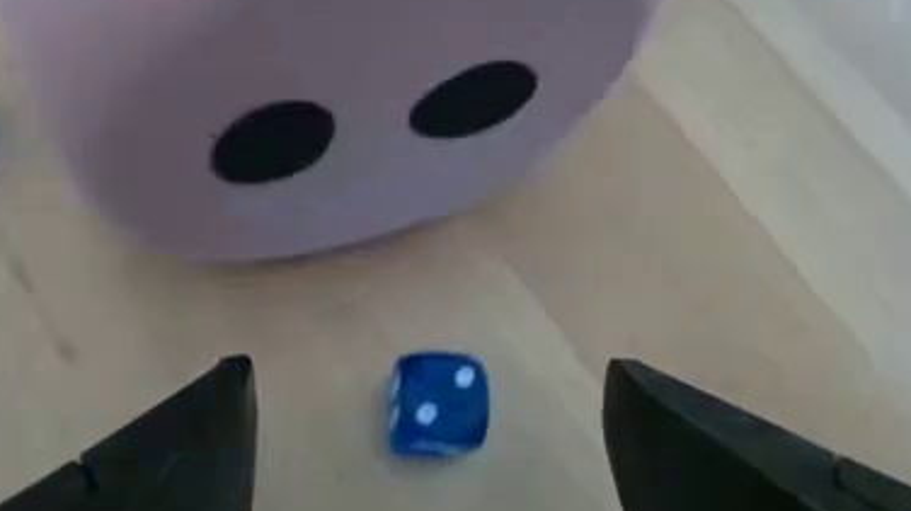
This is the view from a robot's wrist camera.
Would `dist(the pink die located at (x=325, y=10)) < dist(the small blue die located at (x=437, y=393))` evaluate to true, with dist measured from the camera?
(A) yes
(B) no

(A)

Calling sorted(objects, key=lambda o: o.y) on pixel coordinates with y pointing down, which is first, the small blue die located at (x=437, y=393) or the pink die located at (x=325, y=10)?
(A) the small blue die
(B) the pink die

(B)

